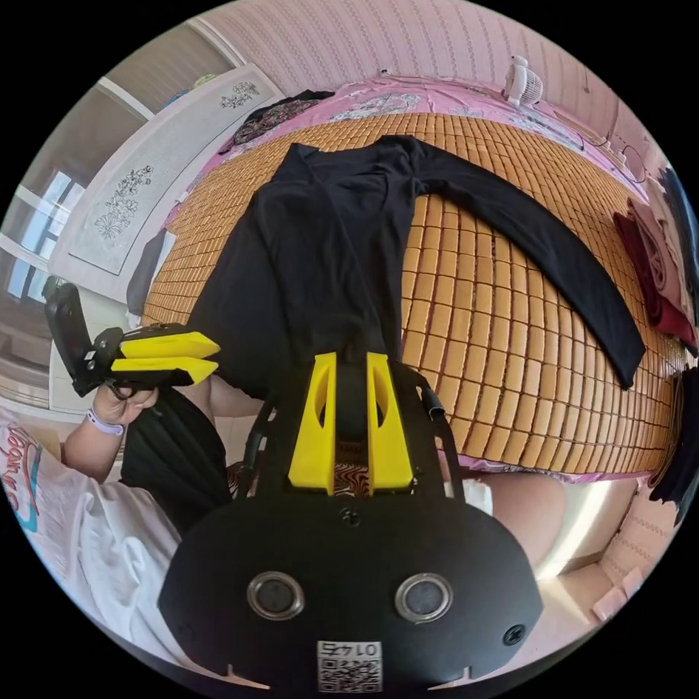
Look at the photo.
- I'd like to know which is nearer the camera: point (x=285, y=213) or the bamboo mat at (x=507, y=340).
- the bamboo mat at (x=507, y=340)
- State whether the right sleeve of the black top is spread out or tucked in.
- spread out
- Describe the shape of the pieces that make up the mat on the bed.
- The mat is made of many small rectangular tiles.
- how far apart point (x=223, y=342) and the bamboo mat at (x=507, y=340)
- around 0.422 m
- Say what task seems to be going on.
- folding a garment
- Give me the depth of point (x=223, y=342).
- around 0.325 m
